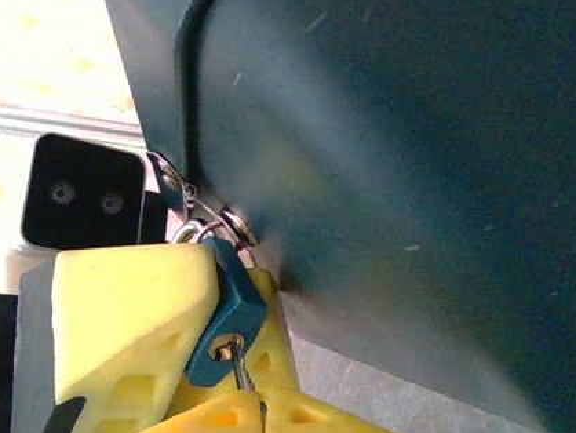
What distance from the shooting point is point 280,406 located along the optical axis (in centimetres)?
8.3

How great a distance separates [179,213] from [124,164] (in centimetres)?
7.5

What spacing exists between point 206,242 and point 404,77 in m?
0.077

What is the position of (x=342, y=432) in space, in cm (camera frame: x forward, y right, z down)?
(7.5, 0.8, 3.0)

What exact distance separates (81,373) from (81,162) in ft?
0.347

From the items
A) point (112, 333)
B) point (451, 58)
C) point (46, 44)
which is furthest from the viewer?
point (46, 44)

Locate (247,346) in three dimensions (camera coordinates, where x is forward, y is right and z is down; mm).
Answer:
(117, -9, 28)

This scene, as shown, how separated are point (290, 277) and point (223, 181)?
0.085ft

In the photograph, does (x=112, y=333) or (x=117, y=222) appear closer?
(x=112, y=333)

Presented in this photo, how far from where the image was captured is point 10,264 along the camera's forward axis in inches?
7.16

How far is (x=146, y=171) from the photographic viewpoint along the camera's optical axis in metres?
0.206

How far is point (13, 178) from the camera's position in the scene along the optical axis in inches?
31.23

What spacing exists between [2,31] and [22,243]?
60.3 cm

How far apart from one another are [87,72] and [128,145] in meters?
0.143

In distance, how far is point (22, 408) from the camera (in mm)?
120

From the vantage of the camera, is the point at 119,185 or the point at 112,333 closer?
the point at 112,333

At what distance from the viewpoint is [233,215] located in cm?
11.9

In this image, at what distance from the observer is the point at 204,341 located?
0.112m

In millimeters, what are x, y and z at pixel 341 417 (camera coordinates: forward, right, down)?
(80, 8, 30)

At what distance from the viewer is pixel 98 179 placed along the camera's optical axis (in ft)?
0.633

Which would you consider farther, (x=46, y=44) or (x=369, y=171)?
(x=46, y=44)

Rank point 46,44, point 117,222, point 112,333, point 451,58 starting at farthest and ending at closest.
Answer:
point 46,44 > point 117,222 > point 112,333 > point 451,58

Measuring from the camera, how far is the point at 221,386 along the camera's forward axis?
124mm
